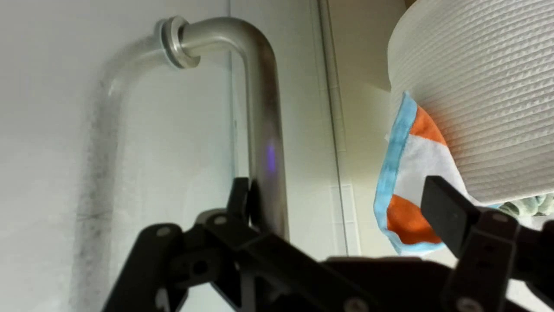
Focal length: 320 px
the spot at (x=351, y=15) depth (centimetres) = 101
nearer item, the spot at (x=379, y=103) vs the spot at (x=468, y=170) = spot at (x=468, y=170)
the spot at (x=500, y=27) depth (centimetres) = 38
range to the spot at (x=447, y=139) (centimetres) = 42
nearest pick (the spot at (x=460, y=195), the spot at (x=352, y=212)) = spot at (x=460, y=195)
